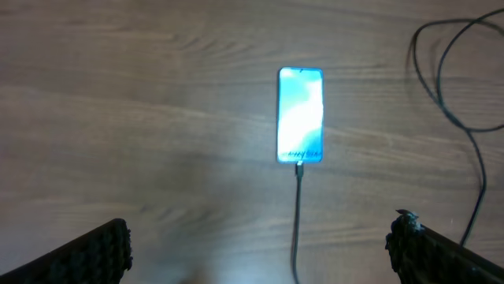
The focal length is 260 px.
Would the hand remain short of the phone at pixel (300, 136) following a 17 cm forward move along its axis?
Yep
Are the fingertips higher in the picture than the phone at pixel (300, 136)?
Nope.
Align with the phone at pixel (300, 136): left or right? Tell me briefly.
Hmm, right.
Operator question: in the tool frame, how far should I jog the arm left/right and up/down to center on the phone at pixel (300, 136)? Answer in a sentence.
It's 7.9 cm right and 10.7 cm down in the gripper's frame.
